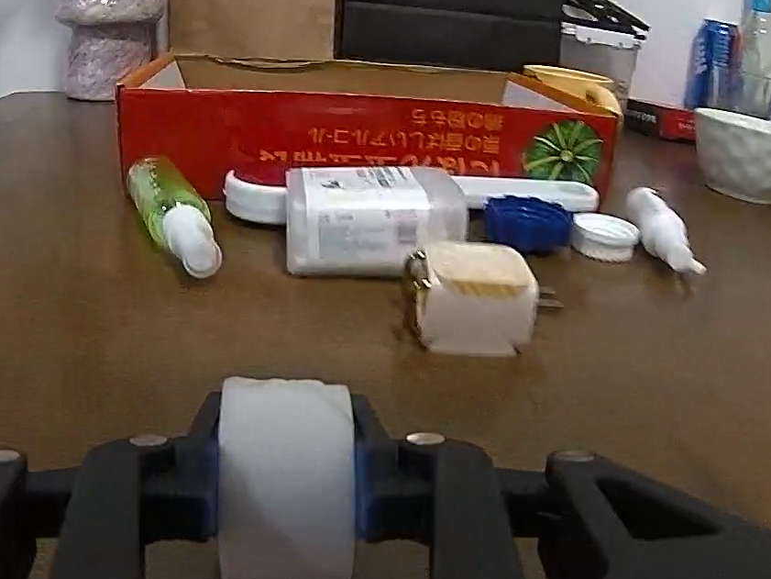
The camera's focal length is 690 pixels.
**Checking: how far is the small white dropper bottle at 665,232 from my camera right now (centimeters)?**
About 34.9 centimeters.

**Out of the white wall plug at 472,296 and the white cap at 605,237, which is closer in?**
The white wall plug is in front.

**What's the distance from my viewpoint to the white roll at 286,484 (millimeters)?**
The camera is 113 millimeters from the white roll at 286,484.

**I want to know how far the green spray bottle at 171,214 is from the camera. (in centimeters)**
31.8 centimeters or so.

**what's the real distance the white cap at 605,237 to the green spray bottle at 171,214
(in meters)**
Roughly 0.234 meters in a straight line.

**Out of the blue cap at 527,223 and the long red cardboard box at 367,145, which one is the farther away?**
The long red cardboard box is more distant.

